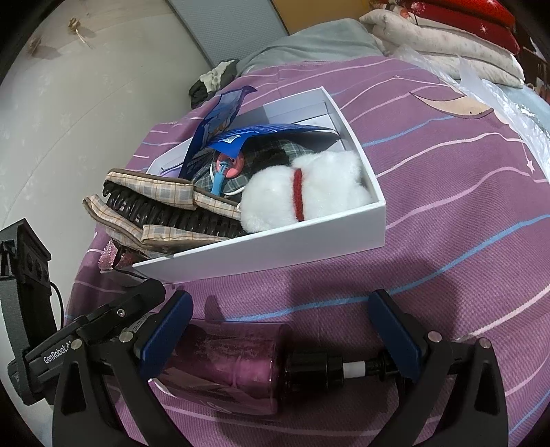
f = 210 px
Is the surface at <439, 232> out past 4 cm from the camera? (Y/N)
Y.
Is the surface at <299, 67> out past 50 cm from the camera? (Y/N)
N.
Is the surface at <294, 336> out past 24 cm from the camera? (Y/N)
N.
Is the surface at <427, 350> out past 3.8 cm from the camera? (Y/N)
Y.
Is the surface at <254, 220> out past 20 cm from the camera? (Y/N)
N.
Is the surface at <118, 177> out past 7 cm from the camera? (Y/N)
Y.
